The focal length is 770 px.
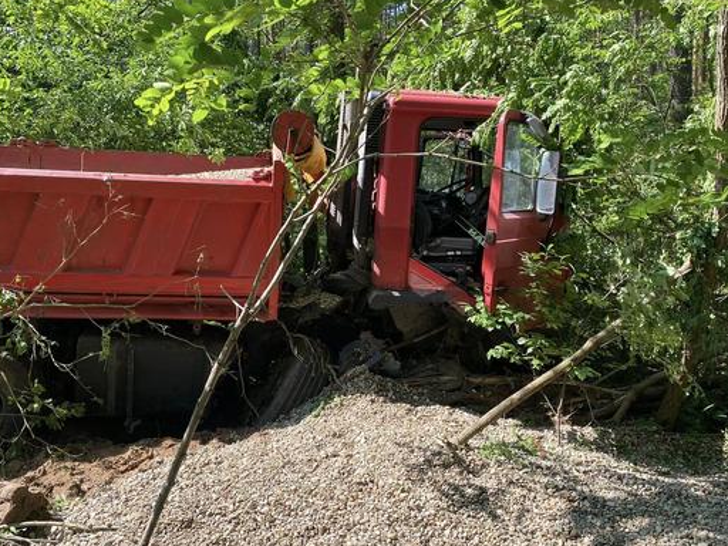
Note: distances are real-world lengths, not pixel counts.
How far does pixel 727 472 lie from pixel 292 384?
2.70 m

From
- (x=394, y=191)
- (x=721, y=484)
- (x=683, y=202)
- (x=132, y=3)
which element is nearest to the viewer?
(x=683, y=202)

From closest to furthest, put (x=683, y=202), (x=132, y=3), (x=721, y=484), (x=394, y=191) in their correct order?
(x=683, y=202)
(x=721, y=484)
(x=394, y=191)
(x=132, y=3)

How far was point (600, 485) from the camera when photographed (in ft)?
13.1

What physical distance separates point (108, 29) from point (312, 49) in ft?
19.0

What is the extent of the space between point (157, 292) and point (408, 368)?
1.86m

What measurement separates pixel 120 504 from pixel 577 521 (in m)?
2.16

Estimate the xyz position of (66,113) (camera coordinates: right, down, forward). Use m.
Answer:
(-2.93, -1.58, 7.50)

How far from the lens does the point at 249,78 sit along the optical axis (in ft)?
7.29

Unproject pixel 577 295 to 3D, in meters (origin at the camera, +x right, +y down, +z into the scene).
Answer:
(1.27, 0.13, 4.61)

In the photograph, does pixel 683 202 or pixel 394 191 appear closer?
pixel 683 202

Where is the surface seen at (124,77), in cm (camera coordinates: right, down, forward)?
(-225, -184, 717)

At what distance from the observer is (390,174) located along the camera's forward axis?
5.20 metres

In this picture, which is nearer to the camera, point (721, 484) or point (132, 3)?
point (721, 484)

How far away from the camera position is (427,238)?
5664mm

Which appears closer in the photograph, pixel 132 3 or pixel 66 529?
pixel 66 529

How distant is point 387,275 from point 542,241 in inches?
45.5

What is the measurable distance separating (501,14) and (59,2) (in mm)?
1444

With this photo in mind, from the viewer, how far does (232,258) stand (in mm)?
4887

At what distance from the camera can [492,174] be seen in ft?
17.0

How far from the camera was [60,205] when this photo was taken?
4.54 m

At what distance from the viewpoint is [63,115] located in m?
7.49

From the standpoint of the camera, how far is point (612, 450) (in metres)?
4.72
